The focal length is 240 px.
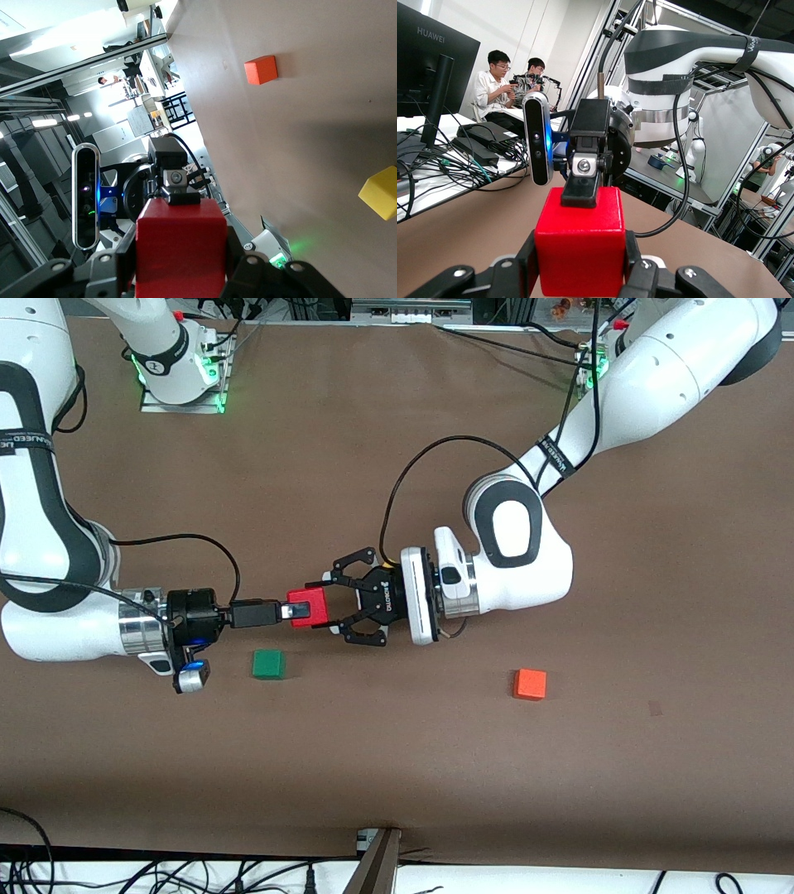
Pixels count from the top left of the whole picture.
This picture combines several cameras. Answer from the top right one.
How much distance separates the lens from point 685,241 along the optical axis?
1.035 meters

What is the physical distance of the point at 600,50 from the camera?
1.180 metres

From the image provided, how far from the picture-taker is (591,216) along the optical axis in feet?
0.443

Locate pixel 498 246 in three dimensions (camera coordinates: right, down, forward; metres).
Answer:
(-0.233, 0.224, 0.563)

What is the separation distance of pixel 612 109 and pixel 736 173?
6.041 feet

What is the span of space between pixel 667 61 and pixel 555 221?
28.7 cm

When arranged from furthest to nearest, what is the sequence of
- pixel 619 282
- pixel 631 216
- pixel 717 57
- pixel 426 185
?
pixel 631 216 > pixel 426 185 > pixel 717 57 > pixel 619 282

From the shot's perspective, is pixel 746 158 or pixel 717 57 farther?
pixel 746 158

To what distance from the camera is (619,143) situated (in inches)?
11.11

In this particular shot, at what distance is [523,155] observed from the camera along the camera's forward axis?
3.738 feet

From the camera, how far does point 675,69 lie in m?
0.338

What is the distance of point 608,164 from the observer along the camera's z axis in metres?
0.196

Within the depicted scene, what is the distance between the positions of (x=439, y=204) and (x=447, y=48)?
546 millimetres

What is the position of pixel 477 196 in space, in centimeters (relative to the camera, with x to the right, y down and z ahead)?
(-35.5, 13.5, 71.0)

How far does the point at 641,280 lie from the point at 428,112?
891 mm

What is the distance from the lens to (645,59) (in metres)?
0.342

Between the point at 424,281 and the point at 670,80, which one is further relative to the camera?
the point at 424,281
